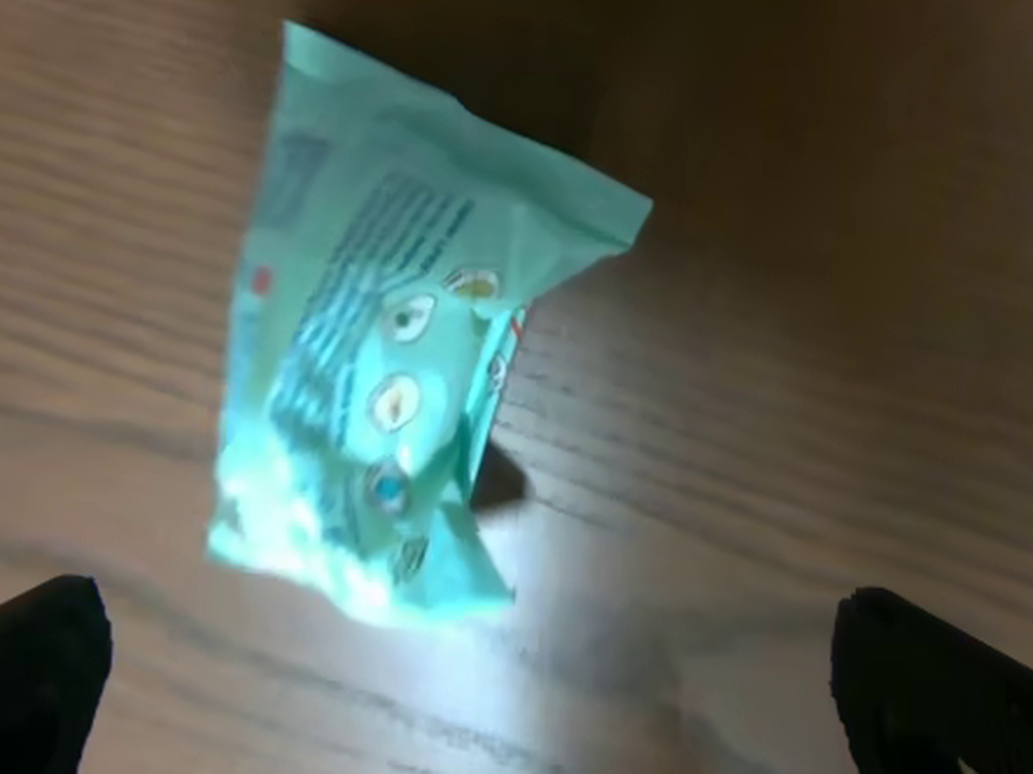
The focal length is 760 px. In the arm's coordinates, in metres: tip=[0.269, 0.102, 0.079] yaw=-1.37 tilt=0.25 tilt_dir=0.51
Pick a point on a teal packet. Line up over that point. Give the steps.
Teal packet: at (392, 378)
Where the gripper would land: (491, 427)
Gap right in the picture ≈ -0.019 m
Gap up in the picture ≈ 0.015 m
Picture right, in the arm's axes = (cos(yaw), sin(yaw)) = (cos(-1.37), sin(-1.37)) = (0.199, -0.980)
Picture up, in the arm's axes = (-sin(yaw), cos(yaw)) = (0.980, 0.199)
Move = gap right × picture right + gap up × picture up = -0.019 × (0.199, -0.980) + 0.015 × (0.980, 0.199) = (0.011, 0.022) m
New position = tip + move = (0.269, 0.102) + (0.011, 0.022) = (0.280, 0.124) m
Length of the move = √(0.011² + 0.022²) = 0.025 m
Lined up before the move (within 0.02 m)? 0.025 ≥ 0.02, so no
